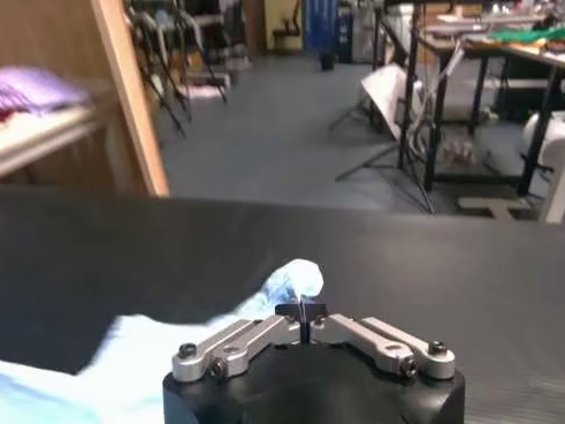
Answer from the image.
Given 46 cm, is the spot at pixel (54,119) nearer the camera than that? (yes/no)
no
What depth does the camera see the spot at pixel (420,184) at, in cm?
204.7 cm
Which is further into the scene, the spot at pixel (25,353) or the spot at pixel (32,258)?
the spot at pixel (32,258)
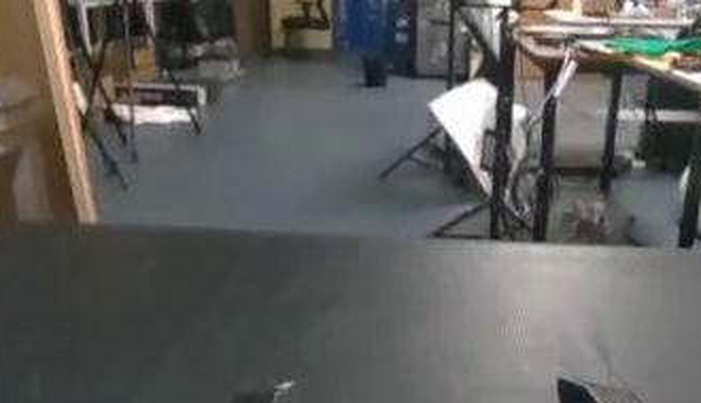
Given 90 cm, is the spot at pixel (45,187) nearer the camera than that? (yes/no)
no
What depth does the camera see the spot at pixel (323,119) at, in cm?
462.4 cm
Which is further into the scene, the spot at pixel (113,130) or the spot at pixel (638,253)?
the spot at pixel (113,130)
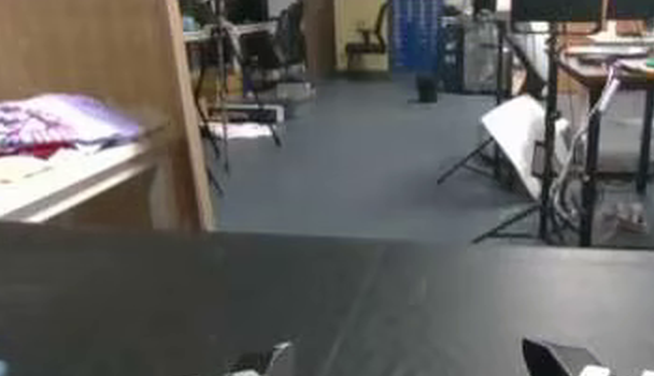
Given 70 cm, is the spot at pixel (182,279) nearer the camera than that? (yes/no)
yes
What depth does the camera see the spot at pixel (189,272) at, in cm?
59.3 cm
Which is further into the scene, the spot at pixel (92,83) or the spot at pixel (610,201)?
the spot at pixel (610,201)
